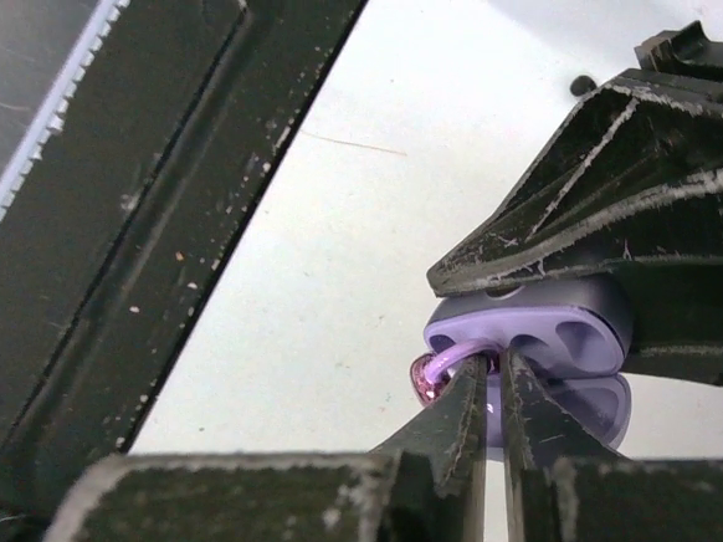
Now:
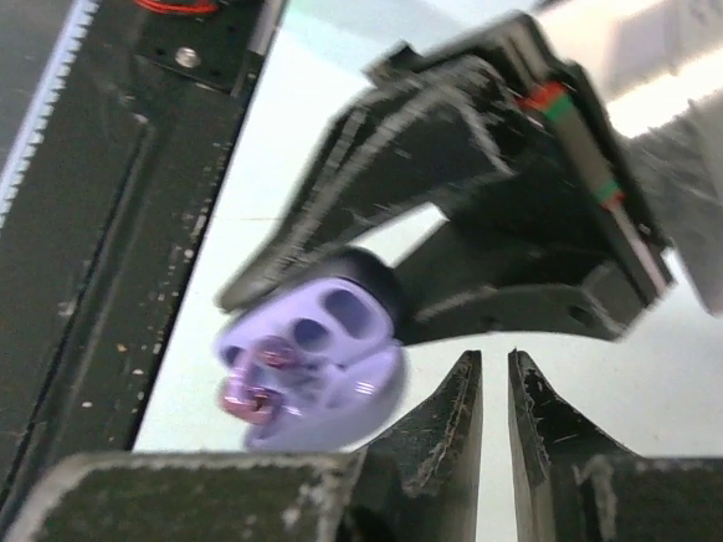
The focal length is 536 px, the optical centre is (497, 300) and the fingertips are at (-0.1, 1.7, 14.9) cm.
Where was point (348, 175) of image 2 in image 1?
[631, 208]
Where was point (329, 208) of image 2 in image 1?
[591, 232]
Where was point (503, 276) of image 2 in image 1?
out of view
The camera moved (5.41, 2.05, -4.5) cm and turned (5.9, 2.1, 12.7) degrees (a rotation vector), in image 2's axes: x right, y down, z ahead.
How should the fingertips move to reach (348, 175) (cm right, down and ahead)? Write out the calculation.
Same point in image 1: (631, 208)
Lens distortion: small
With the camera's turn undone = (631, 208) rotated by (-5.9, -2.1, -12.7) degrees = (592, 240)
Shift in x = 592 − 348 = 244 px
Pixels from centre = 592 − 497 = 95 px
Depth = (focal length × move right − pixels from centre × move ahead) / shift = (536 × 5.41 − 95 × (-4.5)) / 244 = (2899.76 − (-427.5)) / 244 = 3327.26 / 244 = 13.6 cm
Right of the camera = (x − centre x) × depth / focal length = (348 − 497) × 13.6 / 536 = -3.8 cm
Down from the camera = (y − centre y) × depth / focal length = (175 − 300) × 13.6 / 536 = -3.2 cm
From the fingertips = (right, down, depth) − fingertips = (-3.8, -3.2, 13.6) − (-0.1, 1.7, 14.9) = (-3.7, -4.9, -1.3) cm
Between the fingers? no
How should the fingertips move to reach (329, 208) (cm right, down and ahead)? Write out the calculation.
Same point in image 1: (591, 232)
Lens distortion: small
With the camera's turn undone = (591, 232) rotated by (-5.9, -2.1, -12.7) degrees = (559, 271)
Shift in x = 559 − 329 = 230 px
Pixels from centre = 559 − 497 = 62 px
Depth = (focal length × move right − pixels from centre × move ahead) / shift = (536 × 5.41 − 62 × (-4.5)) / 230 = (2899.76 − (-279)) / 230 = 3178.76 / 230 = 13.8 cm
Right of the camera = (x − centre x) × depth / focal length = (329 − 497) × 13.8 / 536 = -4.3 cm
Down from the camera = (y − centre y) × depth / focal length = (208 − 300) × 13.8 / 536 = -2.4 cm
From the fingertips = (right, down, depth) − fingertips = (-4.3, -2.4, 13.8) − (-0.1, 1.7, 14.9) = (-4.2, -4.1, -1.1) cm
Between the fingers? no
